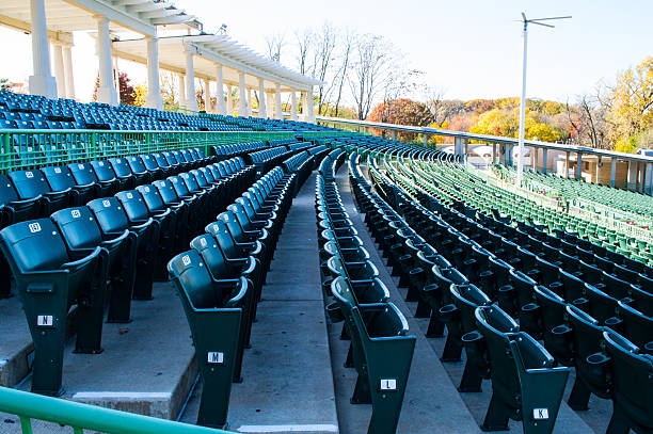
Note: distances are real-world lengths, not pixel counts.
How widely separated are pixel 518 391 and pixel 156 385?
6.86 ft

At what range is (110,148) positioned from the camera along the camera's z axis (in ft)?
31.3

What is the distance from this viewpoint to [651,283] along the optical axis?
6270mm

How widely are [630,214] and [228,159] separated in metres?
13.8

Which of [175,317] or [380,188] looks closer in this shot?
[175,317]

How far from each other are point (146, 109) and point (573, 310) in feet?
80.8

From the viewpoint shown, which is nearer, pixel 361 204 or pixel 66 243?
pixel 66 243

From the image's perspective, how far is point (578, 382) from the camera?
416 centimetres

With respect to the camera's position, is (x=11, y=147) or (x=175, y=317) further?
(x=11, y=147)

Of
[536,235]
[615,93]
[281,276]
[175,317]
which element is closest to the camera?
[175,317]

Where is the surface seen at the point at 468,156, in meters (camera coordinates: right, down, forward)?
(18.73, -8.00, 72.25)

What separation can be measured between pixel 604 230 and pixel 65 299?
1256 centimetres

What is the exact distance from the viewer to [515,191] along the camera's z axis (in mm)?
23047

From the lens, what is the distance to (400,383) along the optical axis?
310cm

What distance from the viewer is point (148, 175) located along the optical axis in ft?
25.7

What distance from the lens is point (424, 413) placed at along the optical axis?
3693 millimetres

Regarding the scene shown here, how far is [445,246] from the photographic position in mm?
7520

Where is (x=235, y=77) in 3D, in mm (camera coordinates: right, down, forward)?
(-9512, -14574, 57281)

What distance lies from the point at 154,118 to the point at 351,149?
13.9m

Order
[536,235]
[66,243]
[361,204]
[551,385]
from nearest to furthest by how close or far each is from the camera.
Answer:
[551,385]
[66,243]
[536,235]
[361,204]

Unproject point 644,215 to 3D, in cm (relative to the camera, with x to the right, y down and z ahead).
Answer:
(1218, -4, 2102)

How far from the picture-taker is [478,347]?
367 centimetres

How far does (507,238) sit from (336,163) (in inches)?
550
